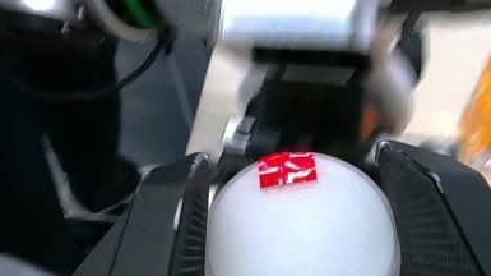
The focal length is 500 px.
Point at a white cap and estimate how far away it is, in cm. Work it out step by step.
Location: (302, 247)
Edges: (208, 263), (398, 263)
Span in the image = 398 - 208 = 190 px
True span: about 3.3 cm
Depth = focal length * true span / span in the image = 500 * 3.3 / 190 = 8.7 cm
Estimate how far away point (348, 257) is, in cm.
8.4
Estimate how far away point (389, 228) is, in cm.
9.0
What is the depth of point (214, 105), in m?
0.401
